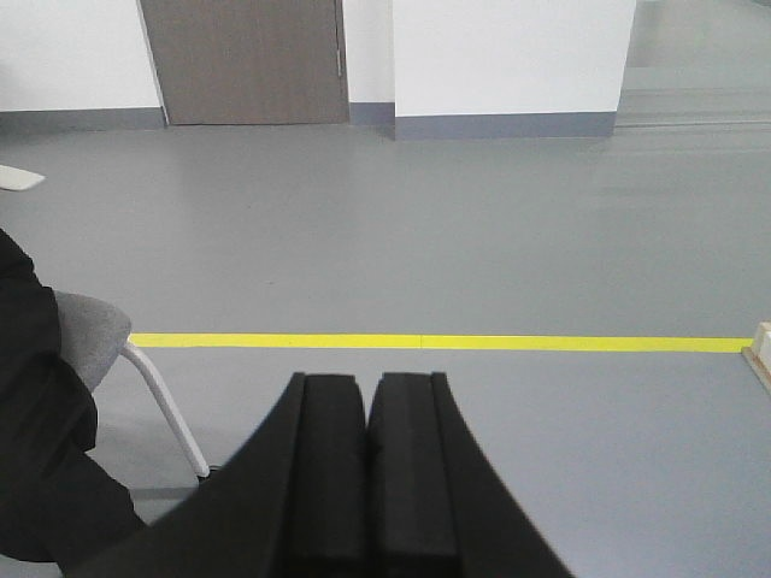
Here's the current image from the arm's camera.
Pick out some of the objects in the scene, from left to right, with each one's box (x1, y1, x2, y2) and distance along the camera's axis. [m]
1. gray chair: [54, 291, 210, 480]; 0.902 m
2. brown door: [141, 0, 348, 124]; 2.816 m

